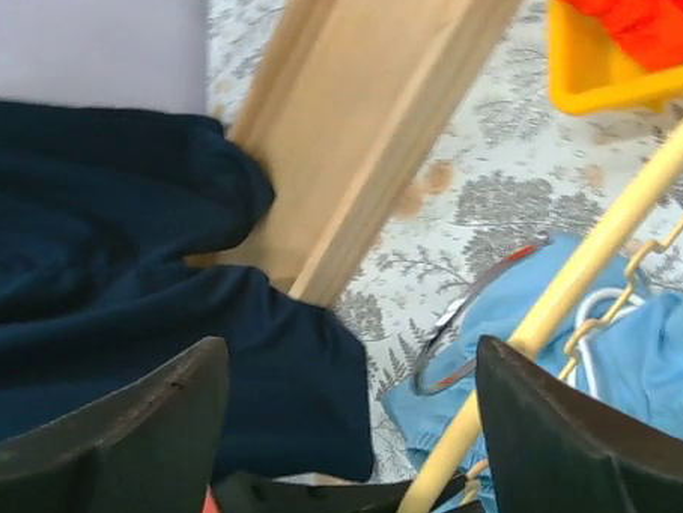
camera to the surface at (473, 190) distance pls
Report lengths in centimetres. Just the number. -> 48.9
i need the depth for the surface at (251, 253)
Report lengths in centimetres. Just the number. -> 70.8
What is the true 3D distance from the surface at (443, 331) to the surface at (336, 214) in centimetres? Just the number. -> 14.2
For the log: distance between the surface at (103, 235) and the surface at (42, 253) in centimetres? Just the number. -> 6.0
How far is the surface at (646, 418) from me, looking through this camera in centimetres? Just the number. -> 33.5
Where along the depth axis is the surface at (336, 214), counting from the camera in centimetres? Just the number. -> 53.6
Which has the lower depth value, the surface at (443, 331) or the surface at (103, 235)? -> surface at (443, 331)
